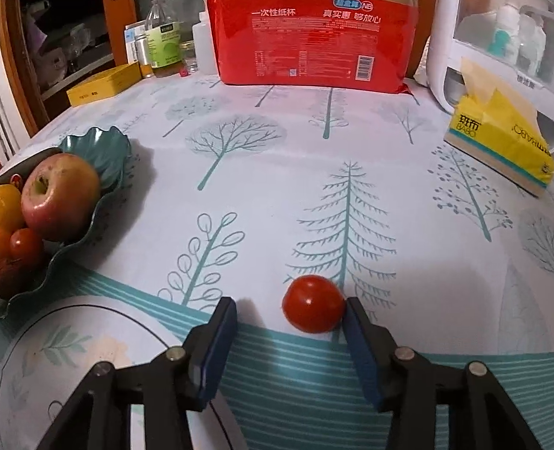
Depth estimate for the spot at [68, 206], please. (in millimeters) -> 132
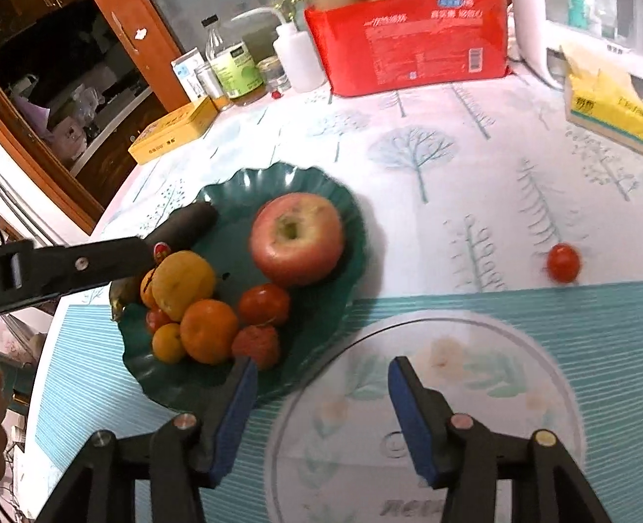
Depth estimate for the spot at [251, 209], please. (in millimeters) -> 294
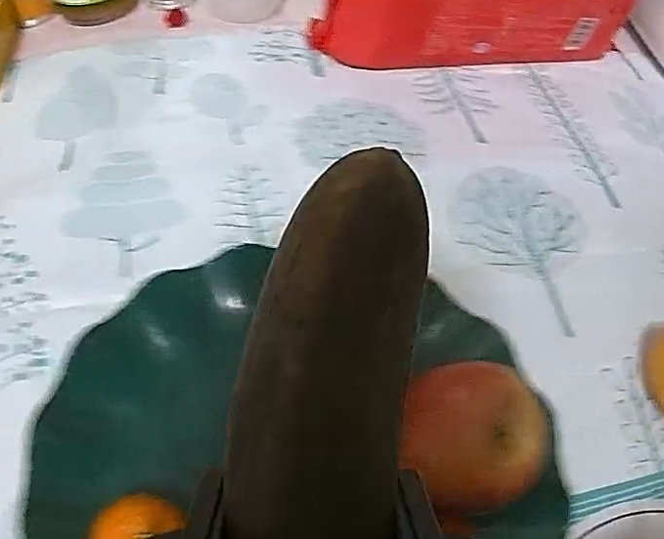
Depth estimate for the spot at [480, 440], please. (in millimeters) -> 221
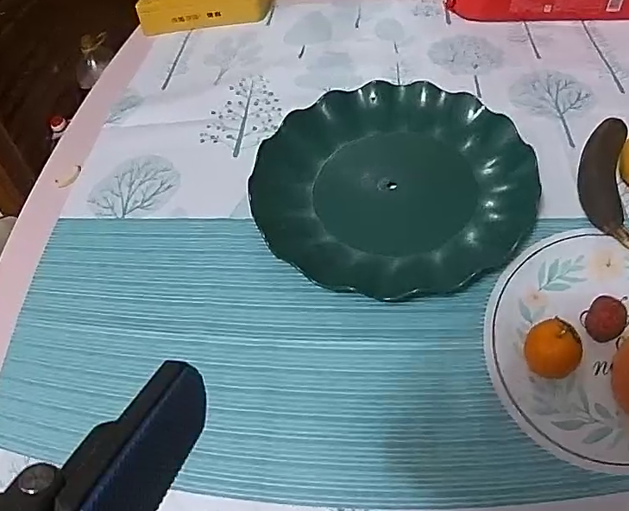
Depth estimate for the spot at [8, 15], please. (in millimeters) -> 1224
